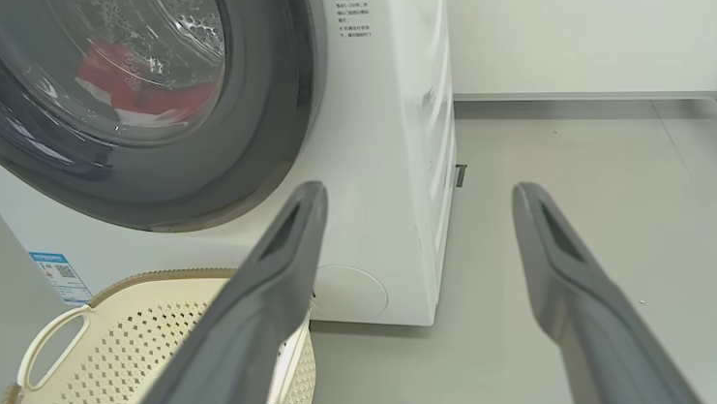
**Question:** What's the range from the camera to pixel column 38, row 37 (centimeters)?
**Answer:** 53.6 cm.

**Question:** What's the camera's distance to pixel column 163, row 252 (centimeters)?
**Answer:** 62.7 cm.

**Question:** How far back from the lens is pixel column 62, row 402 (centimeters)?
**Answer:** 53.5 cm.

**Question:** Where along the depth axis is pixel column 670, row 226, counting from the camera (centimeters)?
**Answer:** 71.3 cm.

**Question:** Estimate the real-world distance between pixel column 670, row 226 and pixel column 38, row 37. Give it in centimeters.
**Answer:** 88.8 cm.

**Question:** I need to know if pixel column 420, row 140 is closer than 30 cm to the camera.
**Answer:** No.

